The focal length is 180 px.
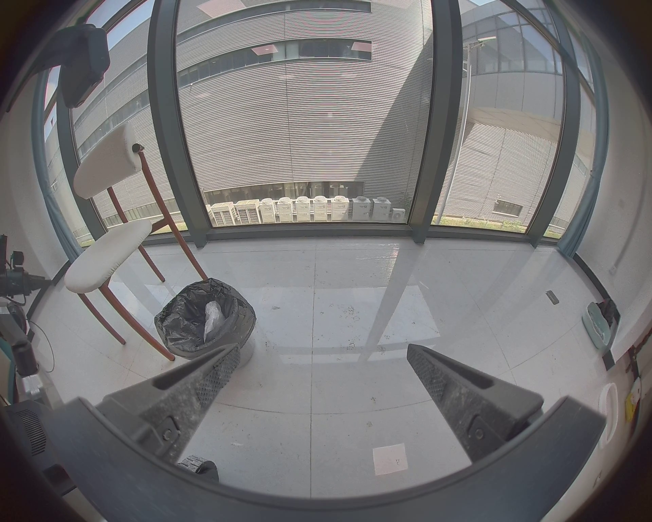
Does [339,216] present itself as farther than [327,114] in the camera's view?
Yes

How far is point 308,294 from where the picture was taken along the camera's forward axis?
780mm

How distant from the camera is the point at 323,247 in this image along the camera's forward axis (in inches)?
41.03

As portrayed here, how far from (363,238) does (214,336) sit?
962 millimetres

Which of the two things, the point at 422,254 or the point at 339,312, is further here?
the point at 422,254

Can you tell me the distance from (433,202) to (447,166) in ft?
0.73

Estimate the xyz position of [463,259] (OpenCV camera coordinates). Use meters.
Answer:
(0.881, -0.023, 0.959)

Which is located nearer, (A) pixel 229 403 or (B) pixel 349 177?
(A) pixel 229 403

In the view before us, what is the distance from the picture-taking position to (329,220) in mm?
1148

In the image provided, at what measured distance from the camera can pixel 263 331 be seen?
2.091 ft

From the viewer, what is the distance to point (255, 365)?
1.755 feet

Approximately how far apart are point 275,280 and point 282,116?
34.08 inches

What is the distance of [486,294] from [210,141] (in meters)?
1.78

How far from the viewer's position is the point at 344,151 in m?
0.88

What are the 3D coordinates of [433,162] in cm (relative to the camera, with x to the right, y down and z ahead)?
(58.4, -54.3, 78.8)

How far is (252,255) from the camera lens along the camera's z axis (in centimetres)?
98.6

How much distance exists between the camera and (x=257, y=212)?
1.09 meters

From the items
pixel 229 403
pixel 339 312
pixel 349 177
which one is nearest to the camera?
pixel 229 403

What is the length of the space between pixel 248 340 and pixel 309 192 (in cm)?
86.1

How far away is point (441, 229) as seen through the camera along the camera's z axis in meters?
1.12

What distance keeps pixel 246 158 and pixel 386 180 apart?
848mm

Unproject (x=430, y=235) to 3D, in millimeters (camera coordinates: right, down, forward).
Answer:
(734, -192, 1120)

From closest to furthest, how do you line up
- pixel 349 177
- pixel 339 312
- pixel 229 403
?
1. pixel 229 403
2. pixel 339 312
3. pixel 349 177
